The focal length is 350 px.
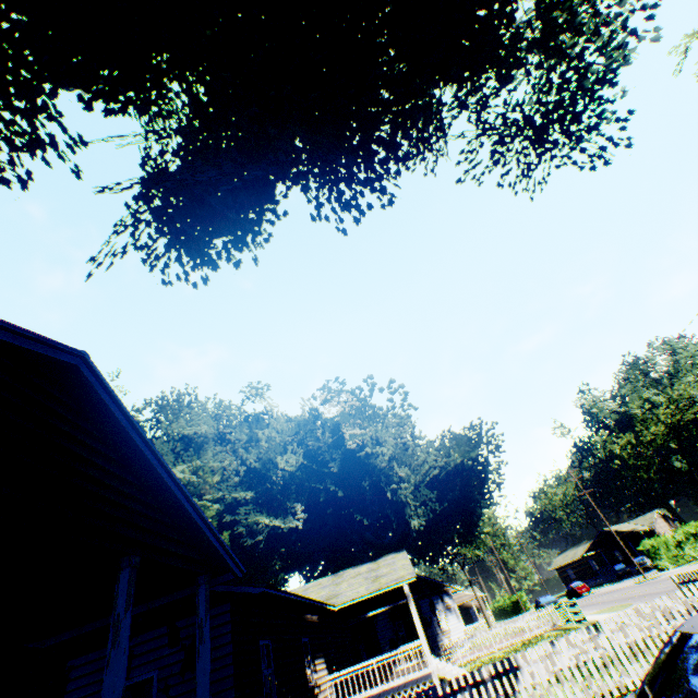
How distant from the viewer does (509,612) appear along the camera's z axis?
220 ft

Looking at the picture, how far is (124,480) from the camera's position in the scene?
6113 mm

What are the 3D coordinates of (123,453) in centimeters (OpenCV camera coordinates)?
(-395, 183, 612)

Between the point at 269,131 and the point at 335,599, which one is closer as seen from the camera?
the point at 269,131

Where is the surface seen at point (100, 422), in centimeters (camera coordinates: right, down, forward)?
(-411, 122, 578)

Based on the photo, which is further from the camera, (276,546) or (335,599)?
(276,546)

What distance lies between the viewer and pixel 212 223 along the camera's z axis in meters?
9.52

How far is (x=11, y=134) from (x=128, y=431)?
873 centimetres

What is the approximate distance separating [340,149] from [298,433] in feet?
85.1

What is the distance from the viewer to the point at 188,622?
397 inches

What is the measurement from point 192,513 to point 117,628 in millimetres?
2028

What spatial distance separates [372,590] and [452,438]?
491 inches

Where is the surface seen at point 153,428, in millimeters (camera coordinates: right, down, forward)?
(-15671, 6330, 27938)

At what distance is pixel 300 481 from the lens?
2741 cm

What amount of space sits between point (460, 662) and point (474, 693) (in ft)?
49.3

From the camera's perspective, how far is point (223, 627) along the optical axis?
9859 millimetres

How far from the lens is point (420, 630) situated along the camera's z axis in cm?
1678

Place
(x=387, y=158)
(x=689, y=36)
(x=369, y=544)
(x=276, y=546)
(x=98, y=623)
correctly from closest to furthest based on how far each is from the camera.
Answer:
(x=98, y=623)
(x=387, y=158)
(x=689, y=36)
(x=369, y=544)
(x=276, y=546)

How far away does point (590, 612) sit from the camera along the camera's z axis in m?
25.3

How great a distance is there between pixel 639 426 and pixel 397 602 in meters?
52.2

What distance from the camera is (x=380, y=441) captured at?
2691cm

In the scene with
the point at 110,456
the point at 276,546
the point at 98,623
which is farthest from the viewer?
the point at 276,546

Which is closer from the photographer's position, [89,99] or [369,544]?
[89,99]
